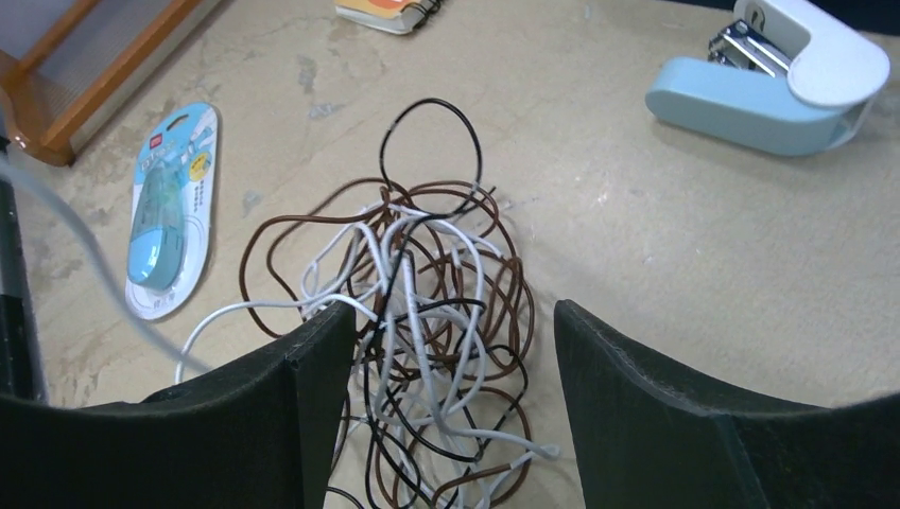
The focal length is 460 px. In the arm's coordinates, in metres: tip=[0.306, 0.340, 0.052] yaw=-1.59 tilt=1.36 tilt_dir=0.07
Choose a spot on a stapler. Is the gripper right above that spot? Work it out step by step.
Stapler: pixel (782, 89)
Where the gripper would land: (482, 331)
Gap right in the picture ≈ 0.113 m
Gap up in the picture ≈ 0.065 m
Picture right, in the arm's axes = (cos(yaw), sin(yaw)) = (cos(-1.59), sin(-1.59)) = (-0.019, -1.000)
Picture up, in the arm's axes = (-sin(yaw), cos(yaw)) = (1.000, -0.019)
Move = gap right × picture right + gap up × picture up = 0.113 × (-0.019, -1.000) + 0.065 × (1.000, -0.019) = (0.063, -0.114) m
Goal = tip + move = (0.306, 0.340) + (0.063, -0.114) = (0.369, 0.226) m
Length of the move = √(0.063² + (-0.114)²) = 0.130 m
Lined up (within 0.02 m)? 0.130 ≥ 0.02, so no
